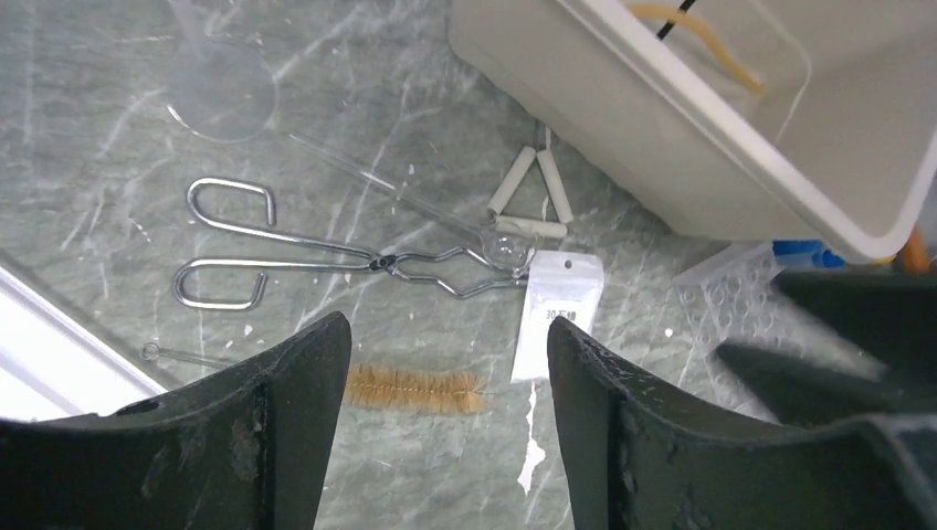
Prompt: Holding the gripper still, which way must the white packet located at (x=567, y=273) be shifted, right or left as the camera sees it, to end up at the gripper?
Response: left

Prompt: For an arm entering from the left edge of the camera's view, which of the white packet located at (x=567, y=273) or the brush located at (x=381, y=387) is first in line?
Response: the brush

